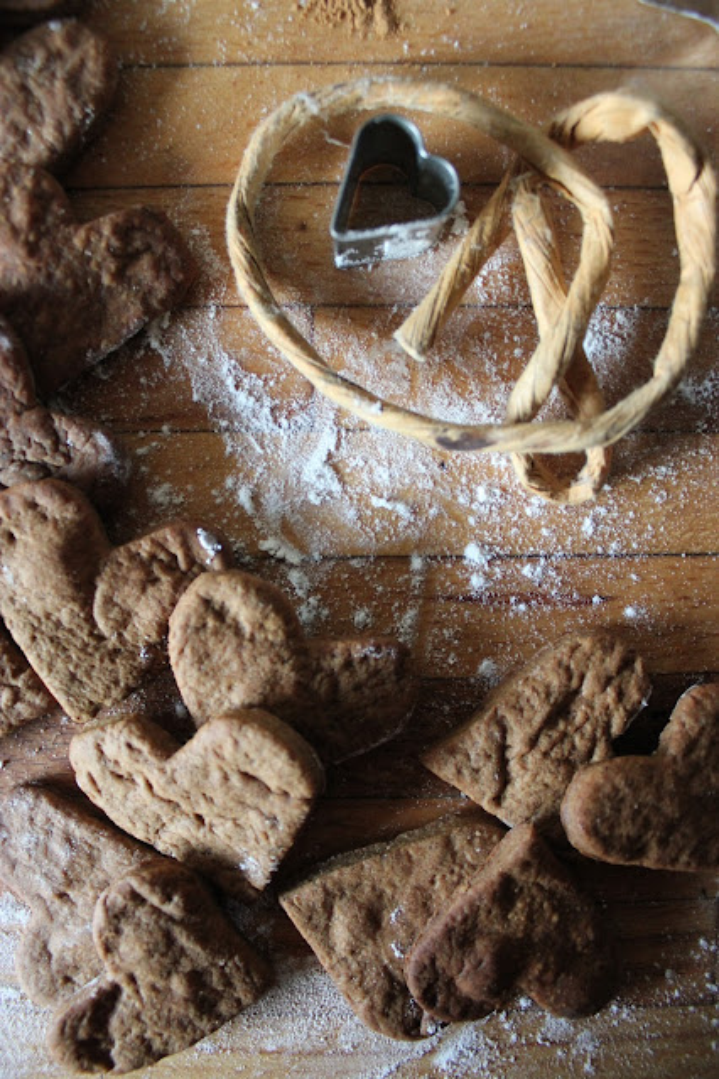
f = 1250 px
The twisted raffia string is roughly 113 mm across.
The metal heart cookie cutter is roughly 35 mm across.
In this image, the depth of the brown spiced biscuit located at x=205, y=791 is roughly 298 mm.
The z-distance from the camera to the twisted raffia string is 301 mm.
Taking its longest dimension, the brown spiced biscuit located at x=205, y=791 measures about 59 mm.
